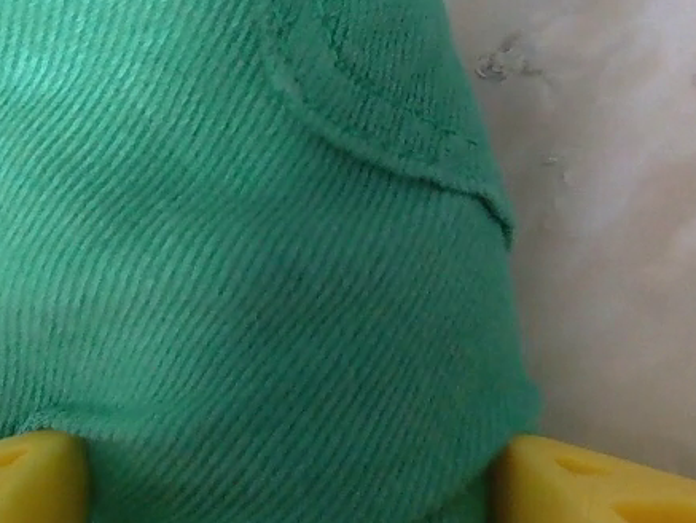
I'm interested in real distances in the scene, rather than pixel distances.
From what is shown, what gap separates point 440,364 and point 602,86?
0.048 m

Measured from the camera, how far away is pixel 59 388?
8.1 cm

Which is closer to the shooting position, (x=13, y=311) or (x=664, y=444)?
(x=13, y=311)

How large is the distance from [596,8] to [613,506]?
2.68 inches

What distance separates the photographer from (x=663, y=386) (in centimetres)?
9.7

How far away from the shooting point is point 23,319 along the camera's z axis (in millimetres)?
78

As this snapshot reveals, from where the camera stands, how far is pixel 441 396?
0.086 metres

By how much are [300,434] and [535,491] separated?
0.031 m

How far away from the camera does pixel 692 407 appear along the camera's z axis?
0.096 meters

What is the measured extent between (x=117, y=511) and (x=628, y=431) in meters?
0.076

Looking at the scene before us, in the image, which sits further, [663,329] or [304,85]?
[663,329]

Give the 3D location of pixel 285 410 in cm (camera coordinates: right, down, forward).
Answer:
(-0.8, 1.9, 8.0)

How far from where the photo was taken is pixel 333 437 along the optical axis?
0.081m

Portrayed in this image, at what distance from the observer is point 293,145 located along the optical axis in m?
0.076

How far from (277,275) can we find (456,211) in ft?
0.083

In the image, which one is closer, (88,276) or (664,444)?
(88,276)

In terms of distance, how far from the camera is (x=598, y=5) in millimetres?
94

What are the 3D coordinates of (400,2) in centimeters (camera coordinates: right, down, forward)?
(0.7, -3.4, 8.2)

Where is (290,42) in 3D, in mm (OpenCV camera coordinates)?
(-7, -27, 75)

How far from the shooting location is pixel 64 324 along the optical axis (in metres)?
0.078

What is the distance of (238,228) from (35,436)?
0.136ft
